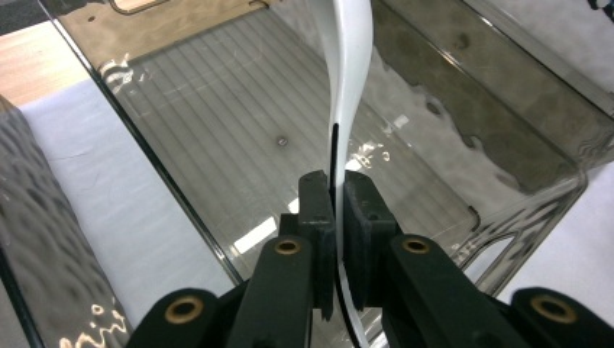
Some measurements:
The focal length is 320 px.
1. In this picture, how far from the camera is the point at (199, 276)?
~17.7cm
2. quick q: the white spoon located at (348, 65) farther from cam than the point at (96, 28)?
nope
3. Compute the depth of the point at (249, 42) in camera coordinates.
~25.3cm
